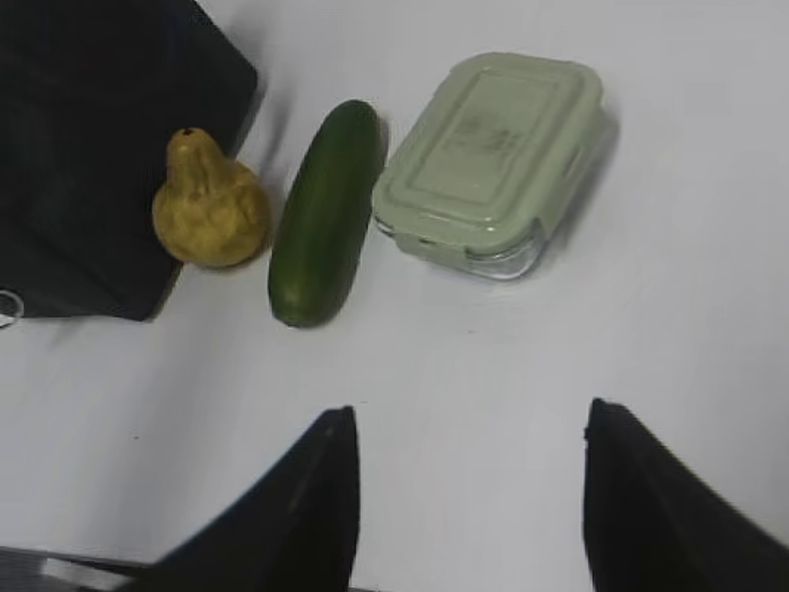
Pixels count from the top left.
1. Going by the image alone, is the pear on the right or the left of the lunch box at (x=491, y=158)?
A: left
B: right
A
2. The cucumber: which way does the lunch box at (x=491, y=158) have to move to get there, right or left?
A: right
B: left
B
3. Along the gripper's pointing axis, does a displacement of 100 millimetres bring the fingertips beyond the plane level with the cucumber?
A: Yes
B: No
B
